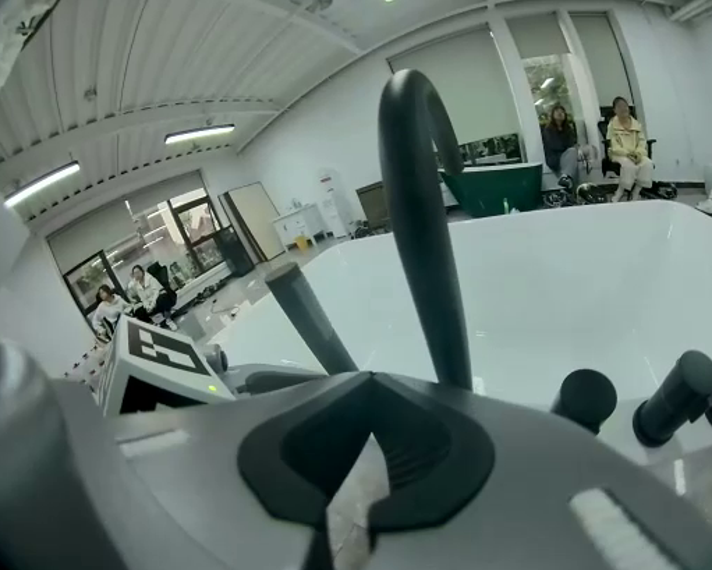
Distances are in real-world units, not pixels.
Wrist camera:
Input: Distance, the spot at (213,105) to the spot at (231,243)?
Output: About 2.6 m apart.
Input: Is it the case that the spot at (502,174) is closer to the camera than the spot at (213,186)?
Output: Yes
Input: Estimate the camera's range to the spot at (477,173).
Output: The spot at (477,173) sits about 1.9 m away.
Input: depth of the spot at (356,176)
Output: 3.3 m, roughly.
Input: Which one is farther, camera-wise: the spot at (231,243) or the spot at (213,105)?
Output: The spot at (231,243) is the more distant one.
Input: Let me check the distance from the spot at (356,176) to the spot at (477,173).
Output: About 2.0 m.
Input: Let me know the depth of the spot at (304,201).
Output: I'd estimate 4.1 m.
